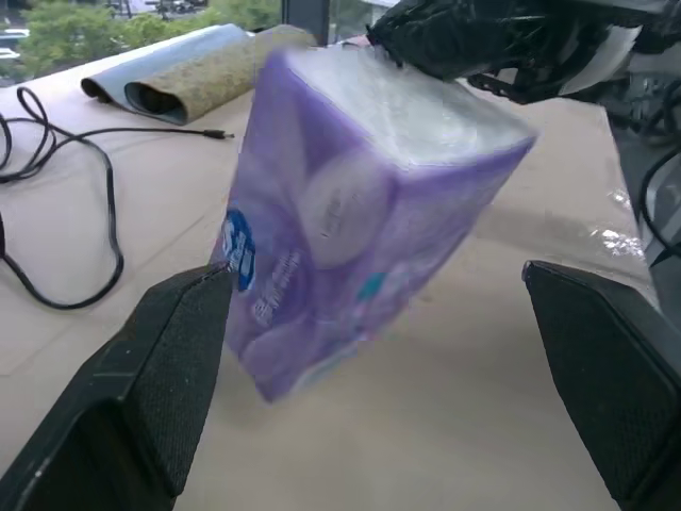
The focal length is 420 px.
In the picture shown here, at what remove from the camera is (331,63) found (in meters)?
0.13

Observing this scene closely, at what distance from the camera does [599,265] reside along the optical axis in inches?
14.18

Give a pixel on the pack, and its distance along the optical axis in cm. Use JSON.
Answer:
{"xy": [351, 214], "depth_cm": 11.4}

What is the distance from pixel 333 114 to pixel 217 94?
453 mm

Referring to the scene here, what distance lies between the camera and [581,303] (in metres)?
0.08

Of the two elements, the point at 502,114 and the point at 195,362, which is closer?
the point at 195,362

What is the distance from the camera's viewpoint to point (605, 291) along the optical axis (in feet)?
0.24

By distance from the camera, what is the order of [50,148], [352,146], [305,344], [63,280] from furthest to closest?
[50,148]
[63,280]
[305,344]
[352,146]

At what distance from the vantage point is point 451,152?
0.380 ft

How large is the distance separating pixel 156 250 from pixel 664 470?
32.1 centimetres

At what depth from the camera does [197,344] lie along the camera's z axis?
0.255 feet

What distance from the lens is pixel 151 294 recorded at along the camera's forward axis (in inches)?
2.98

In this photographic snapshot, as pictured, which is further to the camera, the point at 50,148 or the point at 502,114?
the point at 50,148

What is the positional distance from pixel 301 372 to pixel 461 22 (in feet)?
0.44

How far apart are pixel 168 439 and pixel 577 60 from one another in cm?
18.4

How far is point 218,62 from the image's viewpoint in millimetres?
527

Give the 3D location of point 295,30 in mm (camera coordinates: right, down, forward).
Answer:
(-71, -359, 662)

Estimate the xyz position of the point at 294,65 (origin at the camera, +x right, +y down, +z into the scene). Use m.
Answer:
(-0.013, -0.054, 0.117)
